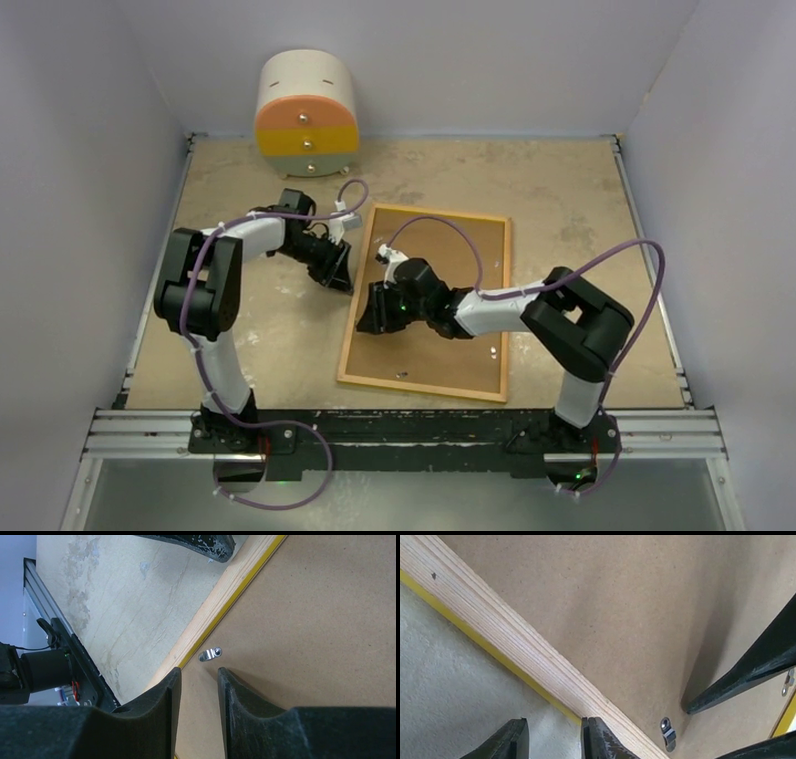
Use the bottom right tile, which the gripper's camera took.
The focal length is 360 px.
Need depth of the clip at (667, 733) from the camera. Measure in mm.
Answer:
204 mm
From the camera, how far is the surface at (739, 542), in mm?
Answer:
219 mm
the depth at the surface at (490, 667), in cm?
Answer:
14.3 cm
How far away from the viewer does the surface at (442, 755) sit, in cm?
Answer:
13.5 cm
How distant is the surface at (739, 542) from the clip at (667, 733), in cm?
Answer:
12.0 cm
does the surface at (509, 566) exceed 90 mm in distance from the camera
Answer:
yes
